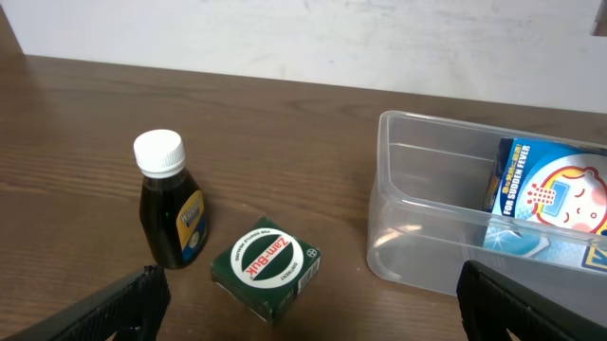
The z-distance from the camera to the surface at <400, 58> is fifty-five centimetres.
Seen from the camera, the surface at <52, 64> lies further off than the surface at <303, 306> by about thirty-two centimetres.
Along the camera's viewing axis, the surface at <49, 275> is twenty-four centimetres out.
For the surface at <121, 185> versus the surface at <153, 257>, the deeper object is the surface at <121, 185>.
